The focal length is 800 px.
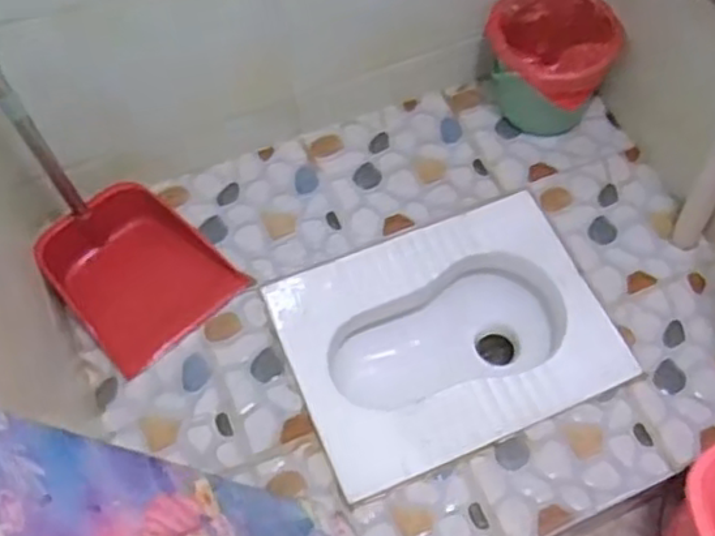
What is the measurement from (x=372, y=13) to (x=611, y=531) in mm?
1056

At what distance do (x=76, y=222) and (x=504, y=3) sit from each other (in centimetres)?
83.4

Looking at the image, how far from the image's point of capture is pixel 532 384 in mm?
1306

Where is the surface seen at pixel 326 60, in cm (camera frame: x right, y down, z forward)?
(-5.4, -40.4, 161.1)

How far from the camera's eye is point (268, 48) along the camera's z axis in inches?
61.30

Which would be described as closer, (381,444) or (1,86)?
(1,86)

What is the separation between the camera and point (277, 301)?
1.397 metres

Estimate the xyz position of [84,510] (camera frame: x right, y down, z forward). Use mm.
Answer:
(-224, 203, 690)

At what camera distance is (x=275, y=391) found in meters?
1.331

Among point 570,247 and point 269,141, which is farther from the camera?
point 269,141

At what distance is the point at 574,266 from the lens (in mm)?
1413

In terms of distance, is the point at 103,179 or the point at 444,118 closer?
the point at 103,179

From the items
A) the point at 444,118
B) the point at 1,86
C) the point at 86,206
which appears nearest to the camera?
the point at 1,86

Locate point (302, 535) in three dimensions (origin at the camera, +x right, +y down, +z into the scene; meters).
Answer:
(-0.072, 0.362, 1.085)

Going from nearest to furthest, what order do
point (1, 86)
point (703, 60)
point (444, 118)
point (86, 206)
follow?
point (1, 86), point (703, 60), point (86, 206), point (444, 118)

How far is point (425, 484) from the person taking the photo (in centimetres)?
123.7

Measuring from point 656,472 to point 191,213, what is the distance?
92.0 centimetres

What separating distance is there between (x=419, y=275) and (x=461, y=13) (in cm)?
53.8

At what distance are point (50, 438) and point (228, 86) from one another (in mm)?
980

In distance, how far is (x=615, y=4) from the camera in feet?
4.749

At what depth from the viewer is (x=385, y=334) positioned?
5.000 feet

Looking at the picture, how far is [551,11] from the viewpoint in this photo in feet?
4.749

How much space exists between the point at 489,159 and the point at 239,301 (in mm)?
550
